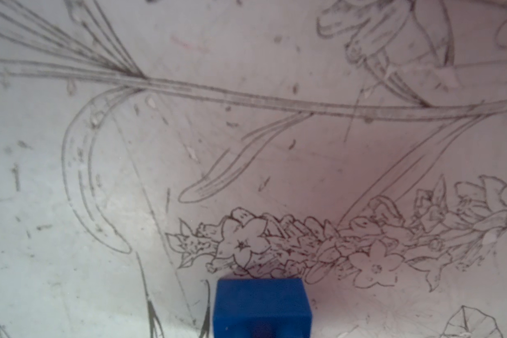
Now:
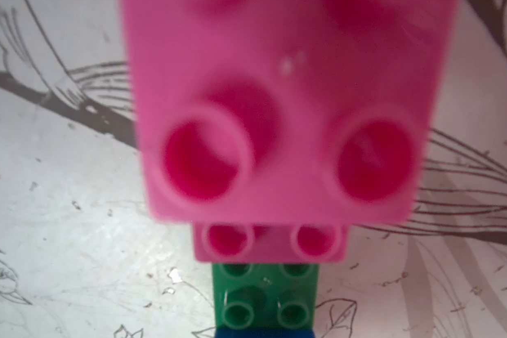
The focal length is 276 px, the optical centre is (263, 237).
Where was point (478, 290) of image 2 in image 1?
out of view
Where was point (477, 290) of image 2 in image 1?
out of view
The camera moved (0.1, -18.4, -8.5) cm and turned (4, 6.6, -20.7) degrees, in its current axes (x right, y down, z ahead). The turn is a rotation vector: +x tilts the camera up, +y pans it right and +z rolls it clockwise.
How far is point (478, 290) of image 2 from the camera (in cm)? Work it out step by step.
In image 1: out of view, so can't triangulate
Depth by eye ≈ 10.9 cm
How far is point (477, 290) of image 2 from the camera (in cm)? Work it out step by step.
In image 1: out of view, so can't triangulate
Depth by eye ≈ 10.9 cm
